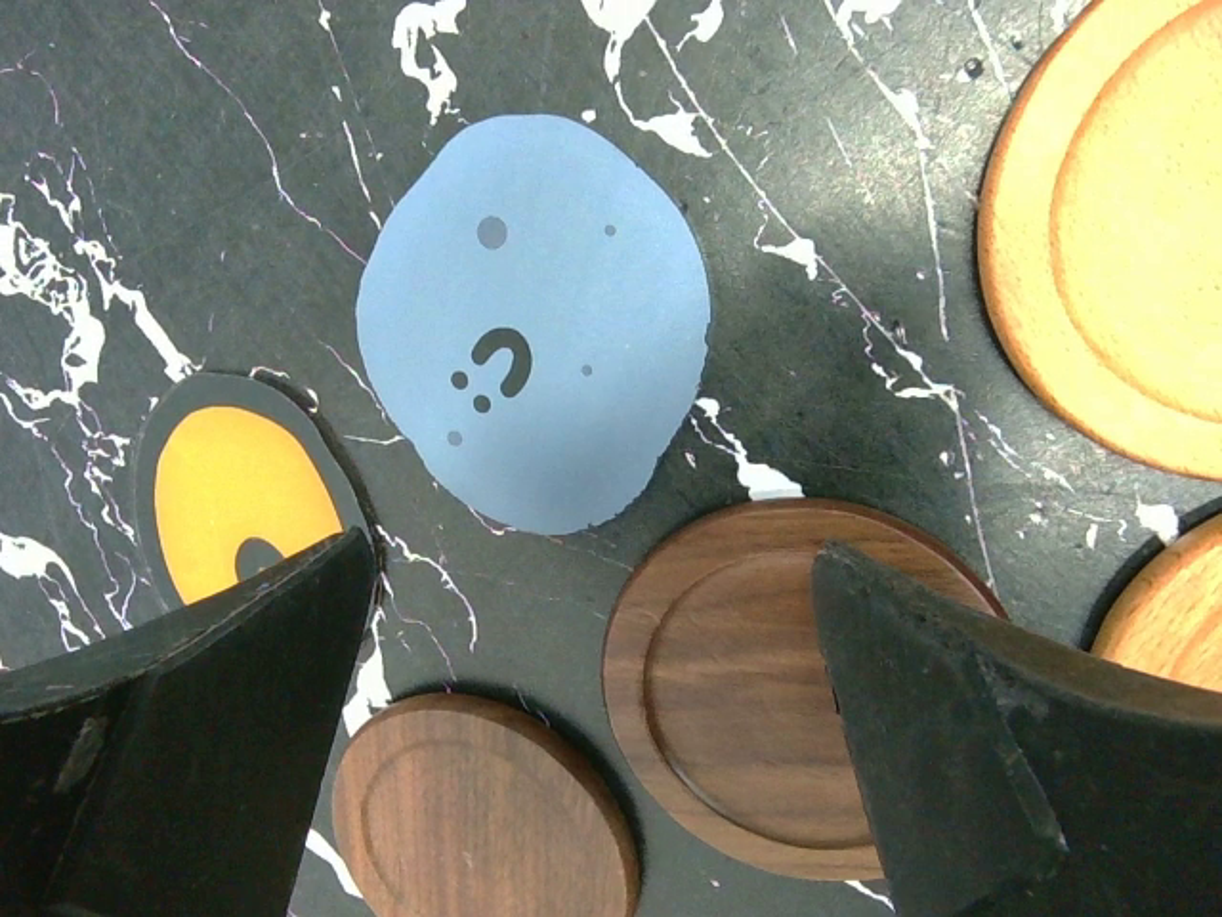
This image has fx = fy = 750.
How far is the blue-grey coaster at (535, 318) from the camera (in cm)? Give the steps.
Real size ≈ 8.3 cm
Opposite edges: (426, 462), (654, 183)
Apparent size = sqrt((654 - 426)^2 + (462 - 183)^2) = 360 px
Distance from the camera = focal length * real size / apparent size = 750 * 8.3 / 360 = 17.3 cm
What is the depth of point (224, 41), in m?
0.174
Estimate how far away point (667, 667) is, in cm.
16.8
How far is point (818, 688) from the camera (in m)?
0.158
